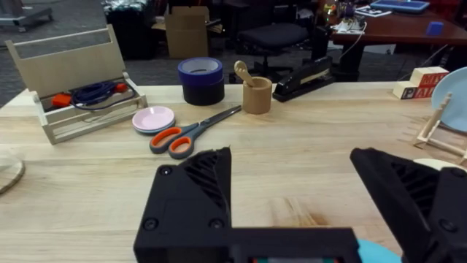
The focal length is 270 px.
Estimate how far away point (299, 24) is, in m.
2.564
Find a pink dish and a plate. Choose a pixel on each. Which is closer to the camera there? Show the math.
Pink dish: pixel (153, 117), depth ~ 52.8 cm
Plate: pixel (453, 83), depth ~ 46.7 cm
Compare the depths: 46.7 < 52.8
Closer to the camera: plate
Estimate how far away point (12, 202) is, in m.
0.372
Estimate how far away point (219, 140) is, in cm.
48.3
